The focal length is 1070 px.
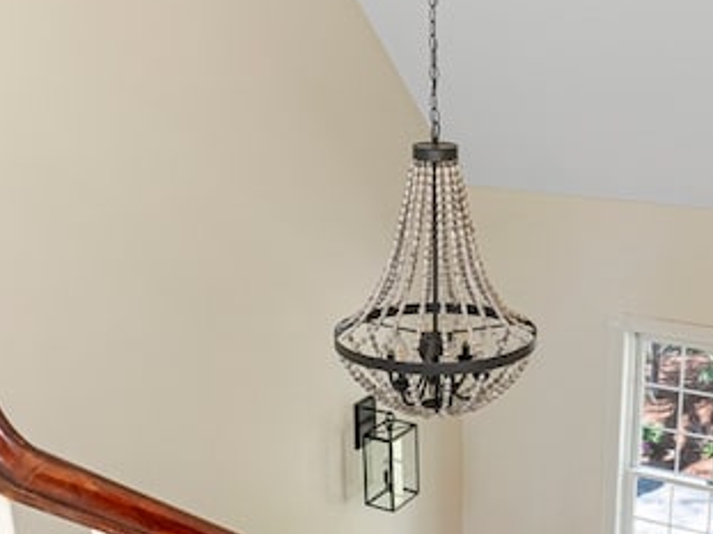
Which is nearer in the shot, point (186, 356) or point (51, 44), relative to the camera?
point (51, 44)

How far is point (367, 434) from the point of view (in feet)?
16.9

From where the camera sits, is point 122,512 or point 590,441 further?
point 590,441

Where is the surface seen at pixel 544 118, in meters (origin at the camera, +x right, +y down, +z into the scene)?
(0.86, -0.68, 4.90)

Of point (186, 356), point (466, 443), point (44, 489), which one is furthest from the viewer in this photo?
point (466, 443)

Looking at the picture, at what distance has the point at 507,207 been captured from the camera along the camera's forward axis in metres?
5.60

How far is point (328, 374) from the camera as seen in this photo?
4.89 metres

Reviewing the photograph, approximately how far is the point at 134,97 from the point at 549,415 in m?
3.06

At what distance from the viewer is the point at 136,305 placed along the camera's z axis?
12.2 feet

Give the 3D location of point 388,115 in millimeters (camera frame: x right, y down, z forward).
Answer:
(156, -714, 5112)

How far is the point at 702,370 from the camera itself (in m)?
5.30

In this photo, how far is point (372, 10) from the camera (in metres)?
4.73

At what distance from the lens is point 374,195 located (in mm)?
5120

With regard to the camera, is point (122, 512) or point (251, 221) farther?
point (251, 221)

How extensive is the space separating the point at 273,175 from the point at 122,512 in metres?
3.24

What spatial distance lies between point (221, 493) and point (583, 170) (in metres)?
2.30

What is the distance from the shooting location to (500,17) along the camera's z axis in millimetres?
4375

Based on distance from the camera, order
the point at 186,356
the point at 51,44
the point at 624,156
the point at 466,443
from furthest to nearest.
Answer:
the point at 466,443 > the point at 624,156 > the point at 186,356 > the point at 51,44

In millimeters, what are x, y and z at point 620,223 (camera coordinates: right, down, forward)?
(1309, -217, 5252)

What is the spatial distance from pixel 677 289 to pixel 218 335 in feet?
7.63

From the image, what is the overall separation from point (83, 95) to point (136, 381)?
0.99 m

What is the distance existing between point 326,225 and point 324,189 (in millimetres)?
165

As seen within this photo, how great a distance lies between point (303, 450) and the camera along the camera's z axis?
476cm
